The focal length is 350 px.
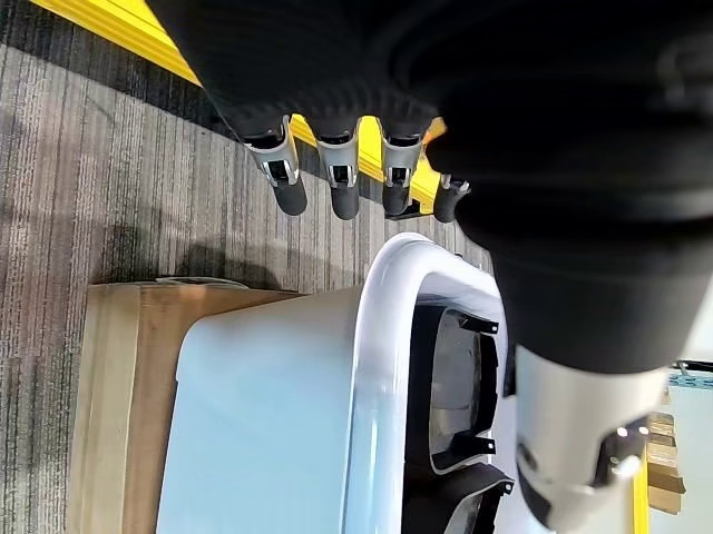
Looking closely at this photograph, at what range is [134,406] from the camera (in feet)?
1.01

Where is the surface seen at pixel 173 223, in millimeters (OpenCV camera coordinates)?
(-276, -93, 508)

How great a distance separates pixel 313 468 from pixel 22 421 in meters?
0.42

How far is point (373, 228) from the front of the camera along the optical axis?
0.89 m

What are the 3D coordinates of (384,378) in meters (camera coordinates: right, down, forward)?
(0.009, 0.039, 0.148)

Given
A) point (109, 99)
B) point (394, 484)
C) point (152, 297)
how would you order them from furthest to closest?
1. point (109, 99)
2. point (152, 297)
3. point (394, 484)

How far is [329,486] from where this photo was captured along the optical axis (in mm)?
158

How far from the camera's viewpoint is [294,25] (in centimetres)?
5.7

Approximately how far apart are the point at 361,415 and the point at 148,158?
1.659 feet

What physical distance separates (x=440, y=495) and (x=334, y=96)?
0.956 feet

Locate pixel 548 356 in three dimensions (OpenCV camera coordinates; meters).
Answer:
(0.035, 0.013, 0.066)

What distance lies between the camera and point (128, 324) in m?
0.32

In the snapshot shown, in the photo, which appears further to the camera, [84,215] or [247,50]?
[84,215]

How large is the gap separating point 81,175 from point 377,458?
498 mm

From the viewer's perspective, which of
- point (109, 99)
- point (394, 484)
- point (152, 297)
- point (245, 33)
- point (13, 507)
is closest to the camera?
point (245, 33)

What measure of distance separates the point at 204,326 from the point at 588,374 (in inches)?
12.52

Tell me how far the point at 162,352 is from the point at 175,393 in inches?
1.67

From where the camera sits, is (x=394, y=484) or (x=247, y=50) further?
(x=394, y=484)

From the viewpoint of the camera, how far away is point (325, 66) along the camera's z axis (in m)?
0.07

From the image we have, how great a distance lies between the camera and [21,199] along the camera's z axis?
0.39m

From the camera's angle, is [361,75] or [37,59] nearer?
[361,75]

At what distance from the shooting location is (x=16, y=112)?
1.266 ft

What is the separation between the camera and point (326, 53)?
6.2cm
